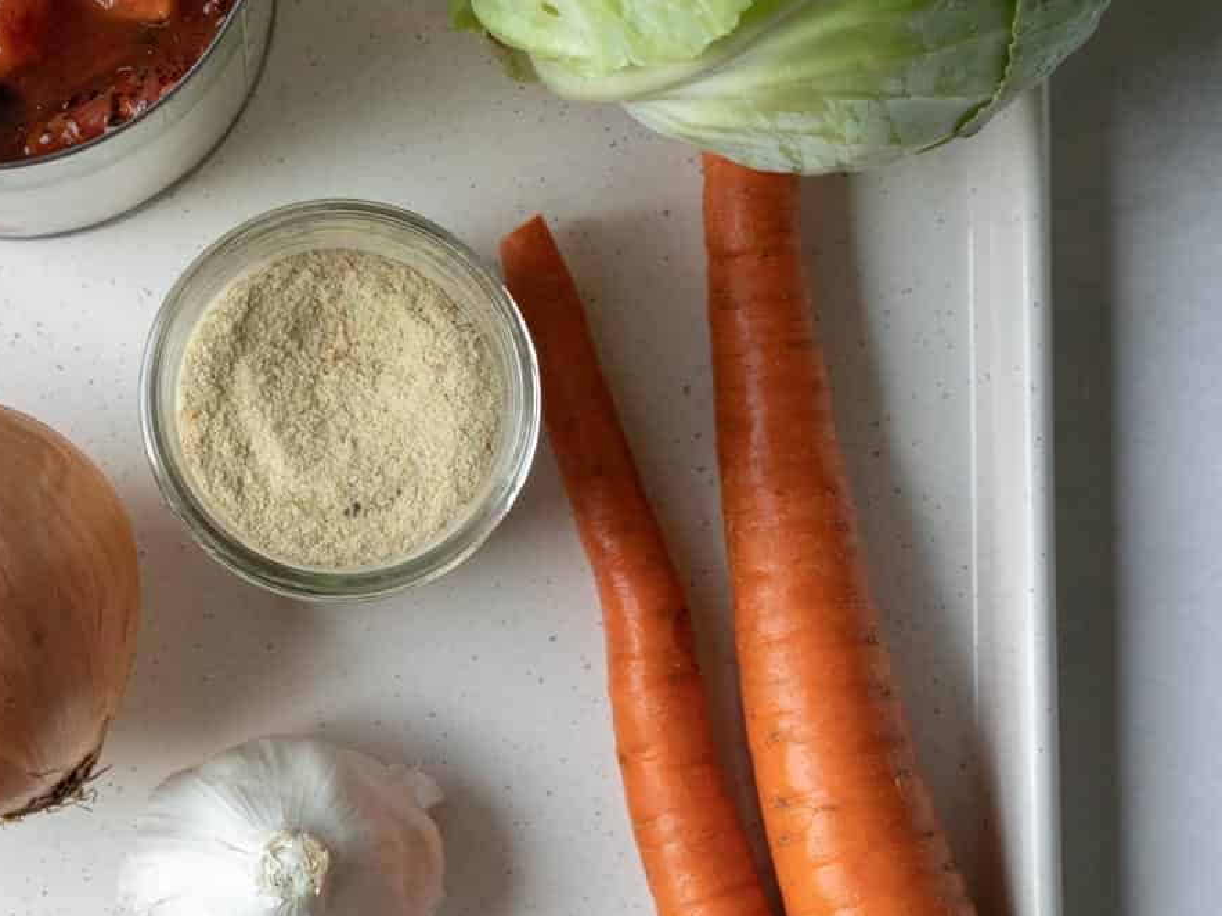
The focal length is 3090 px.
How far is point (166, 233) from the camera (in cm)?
58.4
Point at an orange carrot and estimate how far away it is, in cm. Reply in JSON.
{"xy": [698, 810], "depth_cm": 57.8}
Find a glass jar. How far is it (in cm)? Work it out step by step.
Location: (393, 248)
Edges: (305, 202), (389, 591)
Size in pixels = sqrt((389 - 305)**2 + (591 - 202)**2) = 398 px
True size ~ 7.3 cm
Distance = focal length * true size / size in pixels = 3090 * 7.3 / 398 = 56.7 cm
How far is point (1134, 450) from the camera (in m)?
0.60
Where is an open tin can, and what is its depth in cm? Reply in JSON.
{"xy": [15, 177], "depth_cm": 52.6}
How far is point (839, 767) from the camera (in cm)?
57.2
